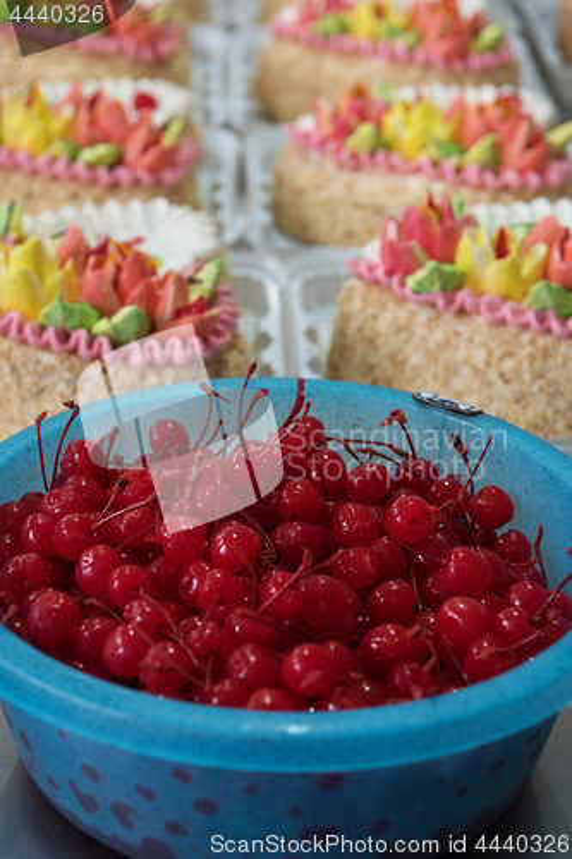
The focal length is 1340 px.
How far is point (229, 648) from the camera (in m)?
0.42
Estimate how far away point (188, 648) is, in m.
0.42
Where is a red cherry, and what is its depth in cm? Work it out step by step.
Pixel: (390, 648)
Opposite edges: (361, 653), (425, 643)
Size in the image = √((425 − 361)² + (653 − 643)²) = 65 px
Physical size ≈ 2.1 cm
Distance = focal length × physical size ÷ size in the image = 1340 × 2.1 ÷ 65 = 43.3 cm
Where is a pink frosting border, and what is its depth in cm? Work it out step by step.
Pixel: (389, 48)
Opposite edges: (270, 30), (505, 64)
Size in the image = √((505 − 270)² + (64 − 30)²) = 237 px
Physical size ≈ 19.3 cm
Distance = focal length × physical size ÷ size in the image = 1340 × 19.3 ÷ 237 = 109.1 cm
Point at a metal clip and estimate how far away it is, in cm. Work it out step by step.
Pixel: (447, 404)
Opposite edges: (414, 394), (481, 413)
Size in the image = √((481 − 414)² + (413 − 394)²) = 70 px
Physical size ≈ 2.7 cm
Distance = focal length × physical size ÷ size in the image = 1340 × 2.7 ÷ 70 = 51.7 cm
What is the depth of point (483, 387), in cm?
66.2
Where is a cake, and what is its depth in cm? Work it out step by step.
Pixel: (414, 157)
Opposite edges: (273, 181), (569, 129)
Size in the image = √((569 − 273)² + (181 − 129)²) = 301 px
Physical size ≈ 19.4 cm
Distance = focal length × physical size ÷ size in the image = 1340 × 19.4 ÷ 301 = 86.4 cm
